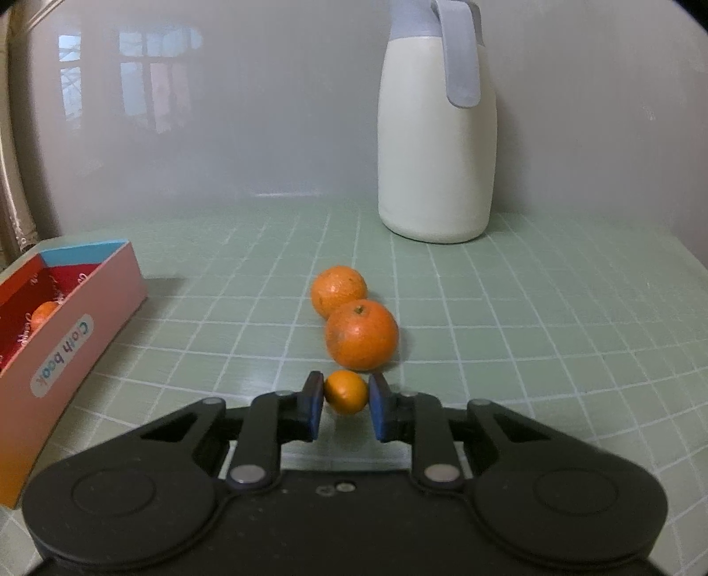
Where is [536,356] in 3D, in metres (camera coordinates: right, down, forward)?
(0.124, 0.036, 0.189)

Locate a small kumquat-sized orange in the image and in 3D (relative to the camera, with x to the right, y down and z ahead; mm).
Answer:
[346, 397], at (-1, 37, 126)

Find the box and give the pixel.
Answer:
[66,350]

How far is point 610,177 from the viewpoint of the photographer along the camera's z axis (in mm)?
350

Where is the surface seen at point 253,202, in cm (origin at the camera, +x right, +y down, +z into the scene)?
(-13.9, -14.6, 45.4)

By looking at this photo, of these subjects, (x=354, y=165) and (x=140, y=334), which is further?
(x=354, y=165)

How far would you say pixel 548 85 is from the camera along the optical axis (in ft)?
0.994

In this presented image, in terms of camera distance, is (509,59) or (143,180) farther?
(143,180)

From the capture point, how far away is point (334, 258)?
30.7 centimetres

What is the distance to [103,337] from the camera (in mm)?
204

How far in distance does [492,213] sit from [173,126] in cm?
47.6

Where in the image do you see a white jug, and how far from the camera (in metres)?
[436,146], 0.267 metres

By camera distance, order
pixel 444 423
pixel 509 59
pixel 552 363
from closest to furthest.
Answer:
pixel 444 423, pixel 552 363, pixel 509 59

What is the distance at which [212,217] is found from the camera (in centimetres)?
42.8

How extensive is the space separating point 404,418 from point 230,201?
0.453 meters

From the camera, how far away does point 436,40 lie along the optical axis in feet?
0.695

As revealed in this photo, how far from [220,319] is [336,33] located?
36.5 centimetres

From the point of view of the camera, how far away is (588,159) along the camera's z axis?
0.346 m

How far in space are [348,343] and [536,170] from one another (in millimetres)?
385

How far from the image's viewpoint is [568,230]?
14.09 inches
